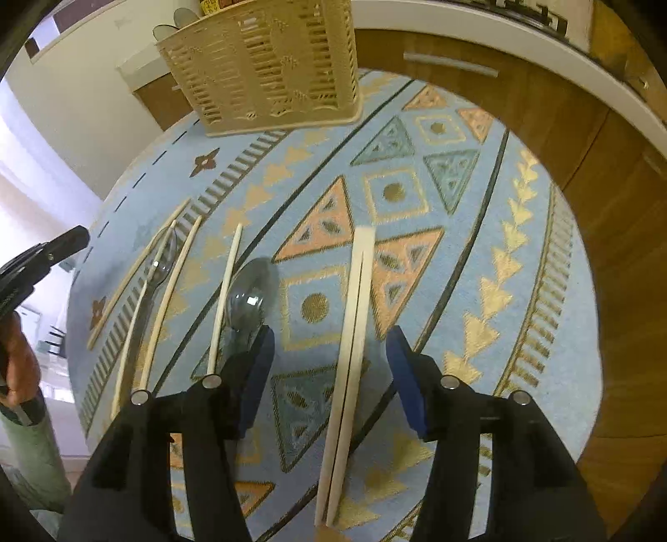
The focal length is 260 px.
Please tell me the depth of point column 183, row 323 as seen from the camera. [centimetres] 16.7 centimetres
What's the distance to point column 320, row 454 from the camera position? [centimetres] 12.3 centimetres
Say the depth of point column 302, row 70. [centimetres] 17.0 centimetres
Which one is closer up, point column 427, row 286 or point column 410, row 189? point column 427, row 286
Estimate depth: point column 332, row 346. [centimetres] 14.8 centimetres
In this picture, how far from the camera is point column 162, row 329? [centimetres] 16.8 centimetres
